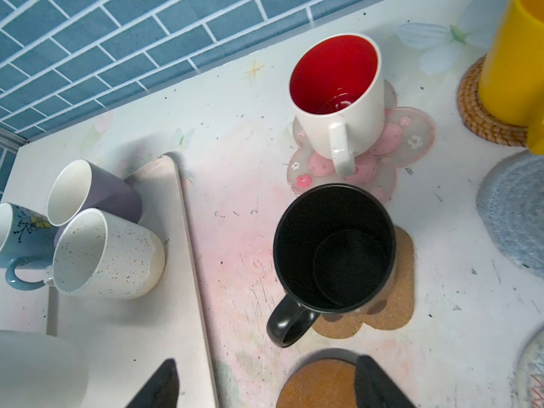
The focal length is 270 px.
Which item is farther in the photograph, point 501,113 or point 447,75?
point 447,75

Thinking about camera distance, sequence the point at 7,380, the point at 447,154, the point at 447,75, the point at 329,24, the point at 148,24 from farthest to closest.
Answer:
the point at 148,24 > the point at 329,24 > the point at 447,75 > the point at 447,154 > the point at 7,380

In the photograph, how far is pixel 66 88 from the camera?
21.96 inches

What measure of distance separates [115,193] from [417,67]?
408 mm

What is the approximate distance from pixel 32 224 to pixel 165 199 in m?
0.183

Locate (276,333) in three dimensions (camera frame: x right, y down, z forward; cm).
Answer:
(0.3, 8.9, 19.8)

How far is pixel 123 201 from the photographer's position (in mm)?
385

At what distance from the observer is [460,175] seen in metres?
0.265

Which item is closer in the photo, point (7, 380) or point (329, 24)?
point (7, 380)

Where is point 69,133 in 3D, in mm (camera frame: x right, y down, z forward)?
(-454, -146, 595)

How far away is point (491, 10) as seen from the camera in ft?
1.019

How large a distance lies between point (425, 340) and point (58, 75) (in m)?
0.710

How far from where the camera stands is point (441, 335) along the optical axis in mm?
229

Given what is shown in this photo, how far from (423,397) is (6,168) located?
3.170ft

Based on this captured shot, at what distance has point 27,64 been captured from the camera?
50.2 cm

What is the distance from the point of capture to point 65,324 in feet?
1.337

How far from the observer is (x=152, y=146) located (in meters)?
0.463

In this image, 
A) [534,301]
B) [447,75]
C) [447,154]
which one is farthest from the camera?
[447,75]

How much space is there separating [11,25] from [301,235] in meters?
0.576

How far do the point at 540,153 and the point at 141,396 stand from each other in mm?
287

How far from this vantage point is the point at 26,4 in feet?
1.332

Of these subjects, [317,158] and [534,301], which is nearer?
[534,301]

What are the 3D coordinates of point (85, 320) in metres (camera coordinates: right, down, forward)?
(-0.280, 0.163, 0.391)
